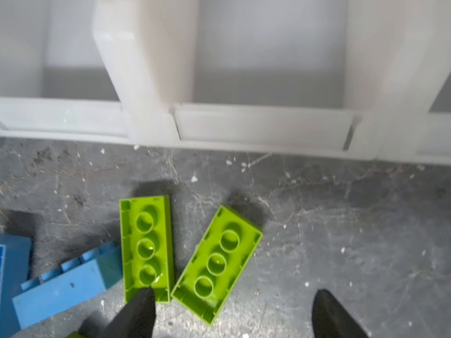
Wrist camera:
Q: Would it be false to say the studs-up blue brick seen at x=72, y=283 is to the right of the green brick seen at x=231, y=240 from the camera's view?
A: Yes
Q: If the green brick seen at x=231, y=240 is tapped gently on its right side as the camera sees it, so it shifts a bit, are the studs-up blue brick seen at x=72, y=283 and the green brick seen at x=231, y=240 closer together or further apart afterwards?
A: Closer together
